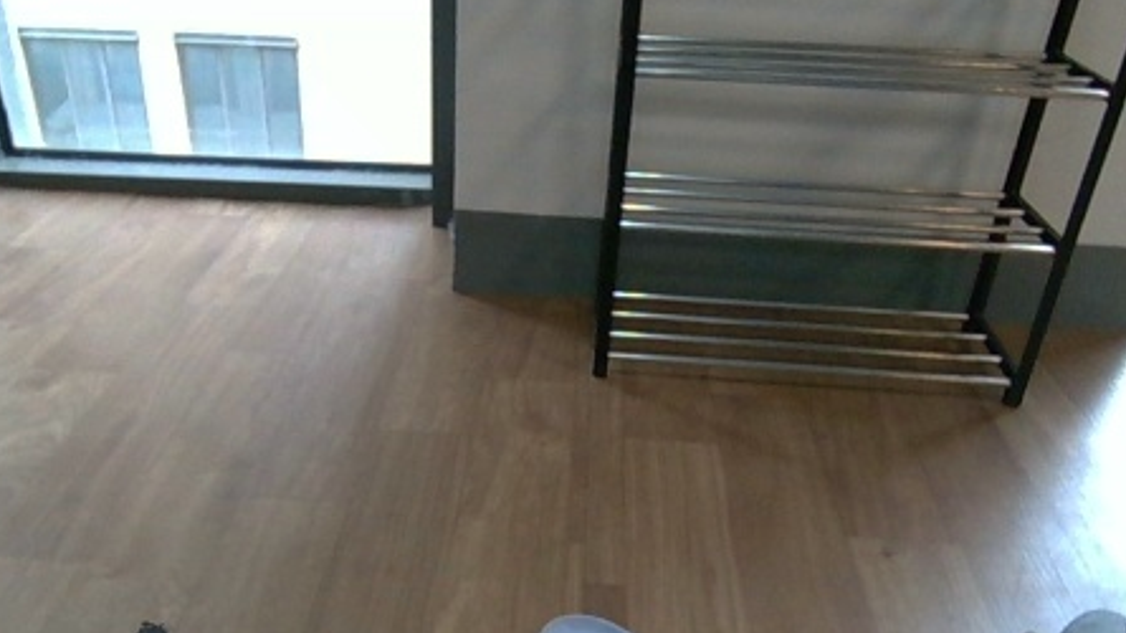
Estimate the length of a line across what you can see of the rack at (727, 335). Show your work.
Real size ≈ 53.3 cm
Edge pixels: (616, 83), (1120, 117)
Size in the image = √((1120 - 616)² + (117 - 83)²) = 505 px
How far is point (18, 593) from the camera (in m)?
0.871
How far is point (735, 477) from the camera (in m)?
1.008
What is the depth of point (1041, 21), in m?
1.136
